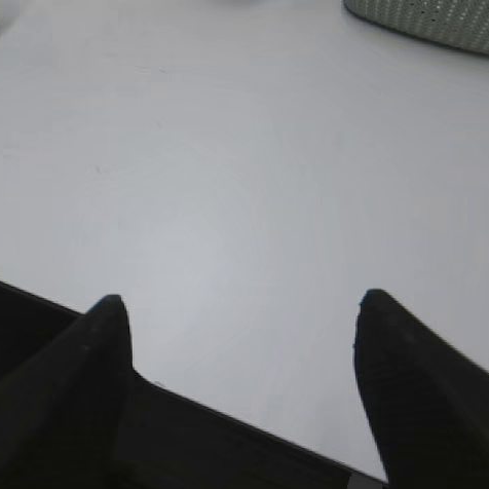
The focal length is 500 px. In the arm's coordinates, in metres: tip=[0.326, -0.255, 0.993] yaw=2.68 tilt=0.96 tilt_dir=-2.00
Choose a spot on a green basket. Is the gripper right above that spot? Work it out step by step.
Green basket: pixel (455, 19)
Where the gripper would land: (260, 444)
Offset right in the image: about 0.170 m
Offset up in the image: about 0.316 m
Image right, in the arm's axes = (cos(yaw), sin(yaw)) = (cos(2.68), sin(2.68)) = (-0.895, 0.445)
Image up, in the arm's axes = (-sin(yaw), cos(yaw)) = (-0.445, -0.895)
Move = offset right * image right + offset up * image up = 0.170 * (-0.895, 0.445) + 0.316 * (-0.445, -0.895) = (-0.293, -0.207) m
Target = tip + move = (0.326, -0.255) + (-0.293, -0.207) = (0.033, -0.462) m
Distance to move = sqrt((-0.293)^2 + (-0.207)^2) = 0.359 m
Lined up (within 0.02 m)? 0.359 >= 0.02, so no
